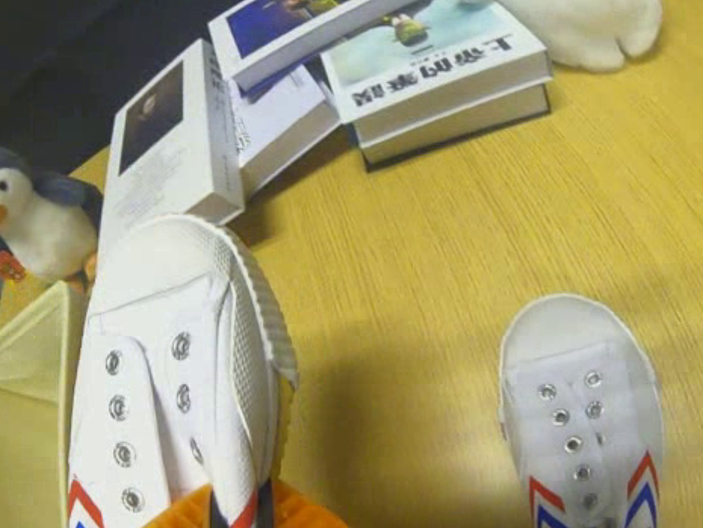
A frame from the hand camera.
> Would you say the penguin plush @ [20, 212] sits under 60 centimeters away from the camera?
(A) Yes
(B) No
A
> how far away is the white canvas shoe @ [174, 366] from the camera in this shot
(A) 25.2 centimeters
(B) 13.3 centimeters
B
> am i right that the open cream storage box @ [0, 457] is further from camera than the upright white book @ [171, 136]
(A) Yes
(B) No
B
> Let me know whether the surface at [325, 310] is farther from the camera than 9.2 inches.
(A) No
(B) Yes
B
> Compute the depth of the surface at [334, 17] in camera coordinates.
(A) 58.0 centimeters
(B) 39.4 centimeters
B
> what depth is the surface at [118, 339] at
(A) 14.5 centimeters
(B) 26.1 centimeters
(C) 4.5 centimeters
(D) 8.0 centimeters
A
